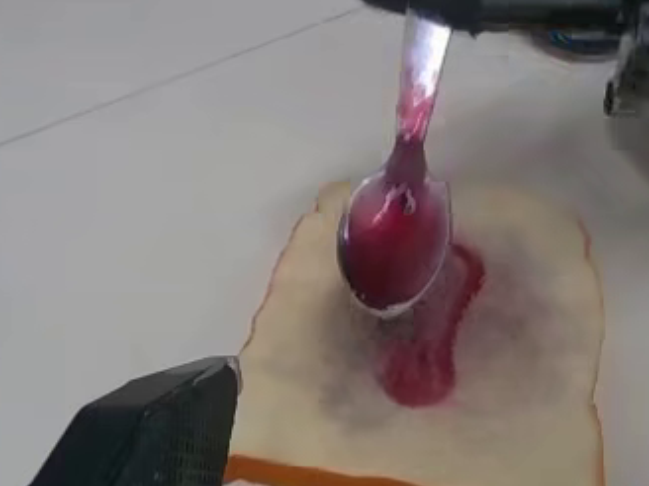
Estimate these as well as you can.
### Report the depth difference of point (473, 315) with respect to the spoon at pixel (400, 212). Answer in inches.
~1.6 in

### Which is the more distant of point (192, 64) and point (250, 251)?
point (192, 64)

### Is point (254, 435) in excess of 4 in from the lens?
yes

